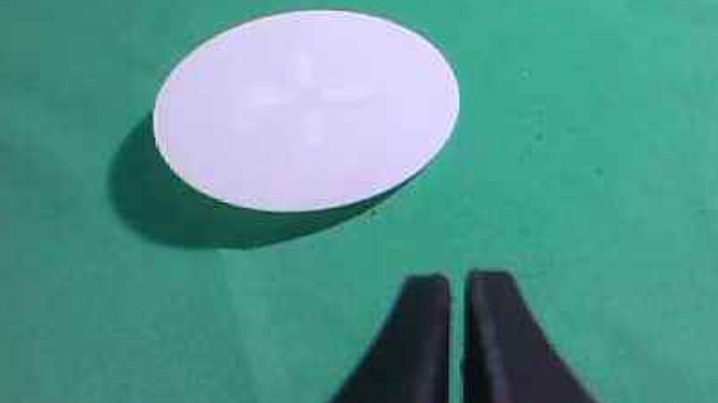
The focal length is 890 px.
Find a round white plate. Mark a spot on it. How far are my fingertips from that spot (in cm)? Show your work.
Where the fingertips would meet: at (461, 340), depth ≈ 12.0 cm
Round white plate: at (308, 111), depth ≈ 35.0 cm
Ahead = object depth - fingertip depth = 35.0 - 12.0 = 23.0 cm
Right of the fingertips ≈ -5.6 cm
Down from the fingertips ≈ -3.0 cm
Total distance = √(ahead² + right² + down²) = √(23.0² + (-5.6)² + (-3.0)²) = 23.9 cm
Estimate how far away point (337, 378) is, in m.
0.264
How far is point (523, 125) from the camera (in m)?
0.335
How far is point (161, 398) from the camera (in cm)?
26.8
